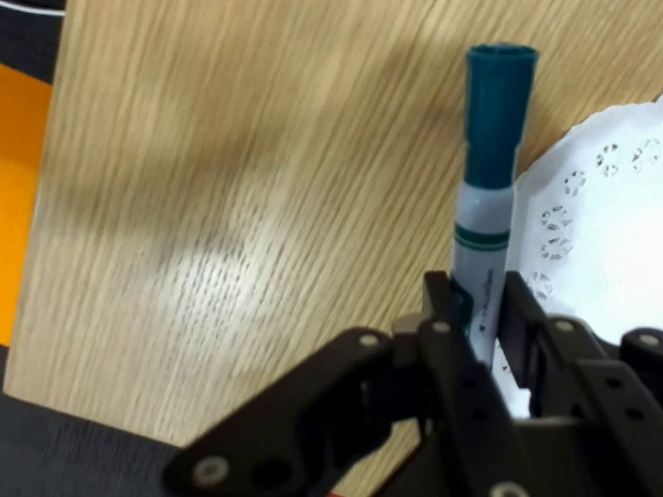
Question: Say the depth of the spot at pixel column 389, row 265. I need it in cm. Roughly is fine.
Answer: 23

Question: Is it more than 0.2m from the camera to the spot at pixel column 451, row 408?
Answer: No

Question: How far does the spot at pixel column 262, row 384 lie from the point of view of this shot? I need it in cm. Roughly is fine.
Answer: 26

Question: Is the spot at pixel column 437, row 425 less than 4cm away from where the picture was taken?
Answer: No

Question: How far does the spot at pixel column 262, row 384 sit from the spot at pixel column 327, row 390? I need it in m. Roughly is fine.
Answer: 0.17

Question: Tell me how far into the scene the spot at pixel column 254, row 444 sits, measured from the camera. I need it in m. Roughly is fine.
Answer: 0.09

